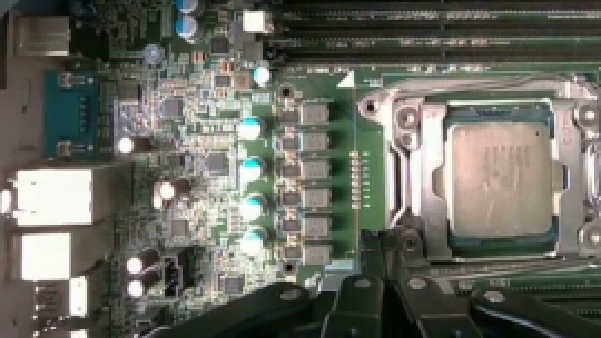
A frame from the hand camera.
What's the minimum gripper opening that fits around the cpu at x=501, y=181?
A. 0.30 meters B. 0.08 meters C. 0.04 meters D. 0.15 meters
C
